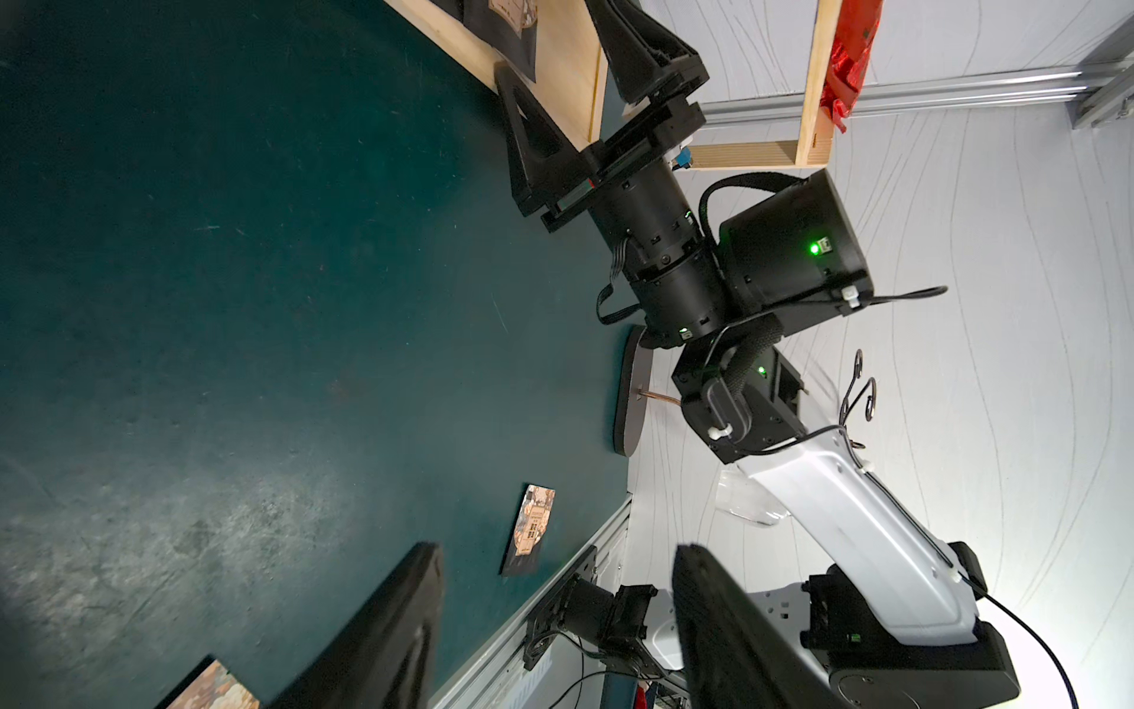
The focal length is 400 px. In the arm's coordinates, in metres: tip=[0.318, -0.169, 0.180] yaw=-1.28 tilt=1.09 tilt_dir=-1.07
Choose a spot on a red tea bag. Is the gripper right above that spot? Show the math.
Red tea bag: pixel (850, 55)
Where the gripper would land: (212, 412)
Error right in the picture ~ 0.267 m
Error up in the picture ~ 0.165 m
Picture right, in the arm's axes = (cos(yaw), sin(yaw)) = (cos(-1.28), sin(-1.28)) = (0.287, -0.958)
Picture up, in the arm's axes = (-sin(yaw), cos(yaw)) = (0.958, 0.287)
Move = error right * picture right + error up * picture up = 0.267 * (0.287, -0.958) + 0.165 * (0.958, 0.287) = (0.235, -0.208) m
Goal = tip + move = (0.318, -0.169) + (0.235, -0.208) = (0.553, -0.377) m
Length of the move = sqrt(0.235**2 + (-0.208)**2) = 0.314 m
Lined up (within 0.02 m)? 0.314 >= 0.02, so no
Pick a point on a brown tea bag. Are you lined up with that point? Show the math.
Brown tea bag: pixel (530, 529)
Where the gripper would land: (212, 412)
Error right in the picture ~ 0.246 m
Error up in the picture ~ -0.238 m
Picture right, in the arm's axes = (cos(yaw), sin(yaw)) = (cos(-1.28), sin(-1.28)) = (0.287, -0.958)
Picture up, in the arm's axes = (-sin(yaw), cos(yaw)) = (0.958, 0.287)
Move = error right * picture right + error up * picture up = 0.246 * (0.287, -0.958) + (-0.238) * (0.958, 0.287) = (-0.157, -0.304) m
Goal = tip + move = (0.318, -0.169) + (-0.157, -0.304) = (0.161, -0.473) m
Length of the move = sqrt((-0.157)**2 + (-0.304)**2) = 0.342 m
Lined up (within 0.02 m)? 0.342 >= 0.02, so no
